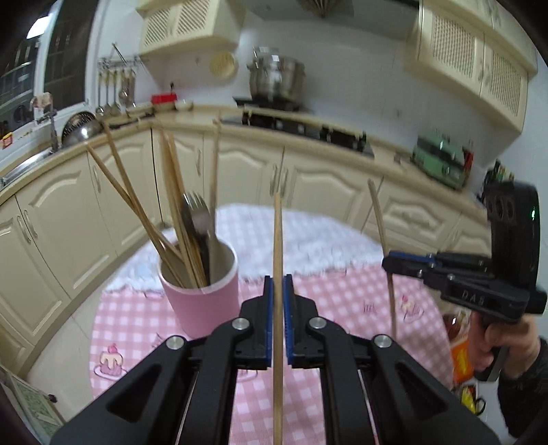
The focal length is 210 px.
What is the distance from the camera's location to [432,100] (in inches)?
32.32

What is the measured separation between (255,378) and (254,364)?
17.9cm

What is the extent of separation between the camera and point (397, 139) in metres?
1.058

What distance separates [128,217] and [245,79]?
1.176 metres

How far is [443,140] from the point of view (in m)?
0.679

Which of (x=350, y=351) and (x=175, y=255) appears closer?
(x=350, y=351)

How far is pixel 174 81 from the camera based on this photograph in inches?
51.51

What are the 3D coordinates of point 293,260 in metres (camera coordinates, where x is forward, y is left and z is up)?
(0.354, -0.029, -0.053)

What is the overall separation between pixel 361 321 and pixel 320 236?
0.642 ft

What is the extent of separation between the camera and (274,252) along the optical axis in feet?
0.440

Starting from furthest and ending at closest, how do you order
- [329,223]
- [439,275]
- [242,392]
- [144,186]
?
[144,186], [329,223], [242,392], [439,275]

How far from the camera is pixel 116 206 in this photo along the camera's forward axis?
3.007ft

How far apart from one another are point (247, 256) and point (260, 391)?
21.6 centimetres

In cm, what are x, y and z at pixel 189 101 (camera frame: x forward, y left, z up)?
(134.5, 68.1, 101.0)

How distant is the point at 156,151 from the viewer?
103.1 cm

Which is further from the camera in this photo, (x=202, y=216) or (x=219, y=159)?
(x=219, y=159)

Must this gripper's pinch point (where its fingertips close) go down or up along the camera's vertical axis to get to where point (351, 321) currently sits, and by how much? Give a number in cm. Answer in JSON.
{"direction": "down", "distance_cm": 10.0}

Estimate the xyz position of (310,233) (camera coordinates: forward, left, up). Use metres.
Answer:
(0.425, -0.070, -0.008)

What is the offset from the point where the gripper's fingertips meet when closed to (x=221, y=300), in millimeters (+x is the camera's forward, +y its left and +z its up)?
(51, 50, -31)

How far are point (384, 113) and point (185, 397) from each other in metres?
1.397

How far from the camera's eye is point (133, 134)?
2.806 feet

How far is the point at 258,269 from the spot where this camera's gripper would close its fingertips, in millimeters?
200

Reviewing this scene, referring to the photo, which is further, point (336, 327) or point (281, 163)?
point (281, 163)

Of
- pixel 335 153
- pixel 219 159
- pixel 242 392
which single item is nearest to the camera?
pixel 242 392

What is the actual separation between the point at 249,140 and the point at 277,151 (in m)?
0.132

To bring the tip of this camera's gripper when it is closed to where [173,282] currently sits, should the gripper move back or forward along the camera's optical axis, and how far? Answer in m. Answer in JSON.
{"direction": "forward", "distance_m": 0.058}

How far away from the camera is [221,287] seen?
0.171 m
